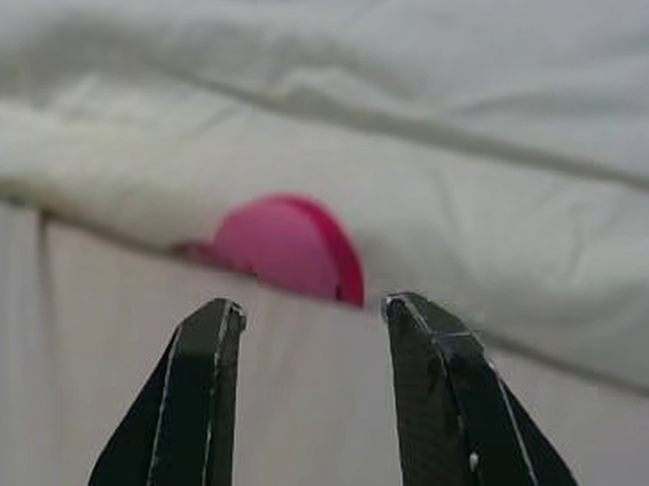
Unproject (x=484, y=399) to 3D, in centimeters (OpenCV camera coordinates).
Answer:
(1.7, 1.7, 8.1)

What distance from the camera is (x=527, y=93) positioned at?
20.2cm

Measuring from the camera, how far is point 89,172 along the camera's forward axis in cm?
22.7

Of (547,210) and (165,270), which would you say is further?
(165,270)

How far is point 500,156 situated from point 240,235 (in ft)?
0.26

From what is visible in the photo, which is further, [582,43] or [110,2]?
[110,2]

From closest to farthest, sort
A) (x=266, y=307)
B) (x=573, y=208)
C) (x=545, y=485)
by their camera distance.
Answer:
(x=545, y=485) < (x=573, y=208) < (x=266, y=307)

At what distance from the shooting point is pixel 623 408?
20.2 centimetres

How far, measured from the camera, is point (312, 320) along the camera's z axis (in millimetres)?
221

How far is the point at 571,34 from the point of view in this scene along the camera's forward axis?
204mm

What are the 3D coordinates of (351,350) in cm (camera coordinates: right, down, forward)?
(0.8, 3.2, 21.7)

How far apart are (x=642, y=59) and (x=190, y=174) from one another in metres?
0.13

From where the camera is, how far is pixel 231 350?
3.68 inches

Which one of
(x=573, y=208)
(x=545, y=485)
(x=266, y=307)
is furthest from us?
(x=266, y=307)

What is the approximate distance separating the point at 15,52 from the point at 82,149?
4.9 cm

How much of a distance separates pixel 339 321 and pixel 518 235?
0.06 meters

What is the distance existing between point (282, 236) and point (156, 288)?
4.6 centimetres

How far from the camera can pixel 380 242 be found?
21.0 centimetres

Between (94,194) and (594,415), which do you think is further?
(94,194)

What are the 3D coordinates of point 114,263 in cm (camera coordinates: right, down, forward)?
(-6.9, 0.7, 23.5)

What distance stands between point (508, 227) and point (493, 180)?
1.3cm

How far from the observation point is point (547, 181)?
0.20 m

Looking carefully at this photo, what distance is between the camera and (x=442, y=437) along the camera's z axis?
8.2cm
